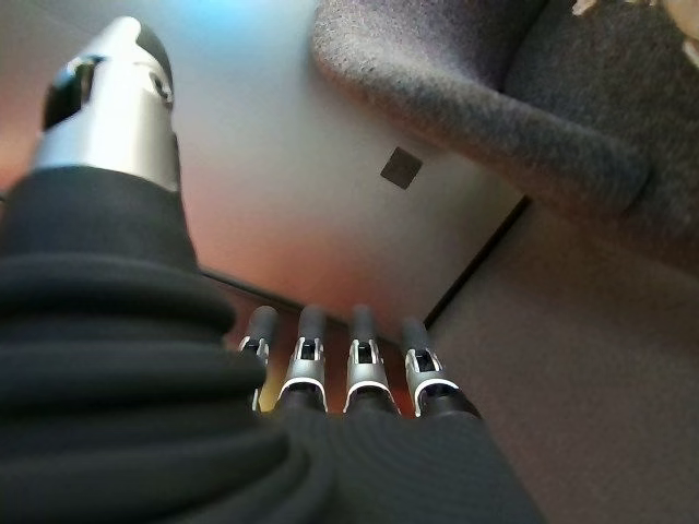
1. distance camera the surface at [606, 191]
0.340 meters
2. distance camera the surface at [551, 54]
0.509 meters
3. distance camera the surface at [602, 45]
0.429 meters
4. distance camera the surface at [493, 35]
0.546 meters
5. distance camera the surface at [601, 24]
0.439 meters
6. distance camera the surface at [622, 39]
0.404 meters
